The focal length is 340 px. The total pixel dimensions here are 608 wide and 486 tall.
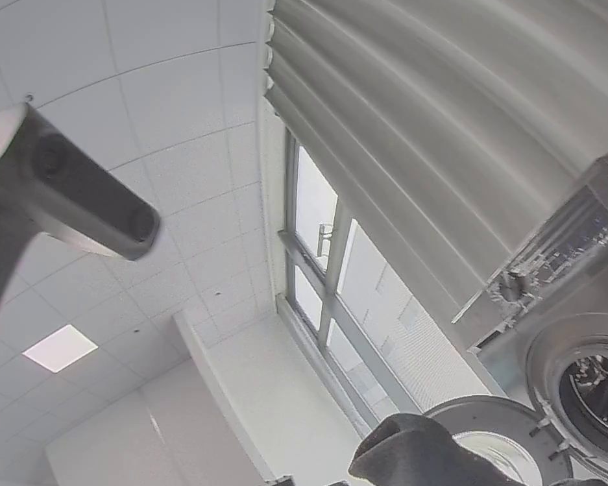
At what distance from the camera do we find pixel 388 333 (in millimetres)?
2674

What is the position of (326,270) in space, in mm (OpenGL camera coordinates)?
(201, -243, -3126)

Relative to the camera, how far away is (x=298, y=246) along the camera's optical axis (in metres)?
3.558

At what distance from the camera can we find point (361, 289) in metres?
2.801

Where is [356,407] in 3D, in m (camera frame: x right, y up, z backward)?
(0.556, -2.002, -3.834)

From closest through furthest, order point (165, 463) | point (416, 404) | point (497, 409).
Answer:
point (497, 409) < point (416, 404) < point (165, 463)

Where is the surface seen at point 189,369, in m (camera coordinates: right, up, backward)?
(-1.589, -1.583, -4.422)

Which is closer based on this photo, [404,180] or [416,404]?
[404,180]

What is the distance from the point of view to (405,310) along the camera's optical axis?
2.315 m

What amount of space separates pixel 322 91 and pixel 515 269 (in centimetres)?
146.5

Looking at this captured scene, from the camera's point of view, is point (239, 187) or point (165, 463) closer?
point (239, 187)

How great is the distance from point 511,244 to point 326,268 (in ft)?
7.272

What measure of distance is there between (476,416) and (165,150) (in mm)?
2439

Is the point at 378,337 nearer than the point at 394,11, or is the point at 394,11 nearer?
the point at 394,11

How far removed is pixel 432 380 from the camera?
230.0 centimetres

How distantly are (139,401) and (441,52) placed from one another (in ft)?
15.975

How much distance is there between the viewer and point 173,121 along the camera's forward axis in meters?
2.280

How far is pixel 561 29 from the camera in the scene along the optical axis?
60.1 cm

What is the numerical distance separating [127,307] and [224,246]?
3.551 feet

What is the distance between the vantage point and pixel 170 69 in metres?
2.016

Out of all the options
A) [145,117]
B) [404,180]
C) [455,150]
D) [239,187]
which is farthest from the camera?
[239,187]

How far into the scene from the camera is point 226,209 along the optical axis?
10.142 feet

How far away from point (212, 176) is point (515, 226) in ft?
7.627
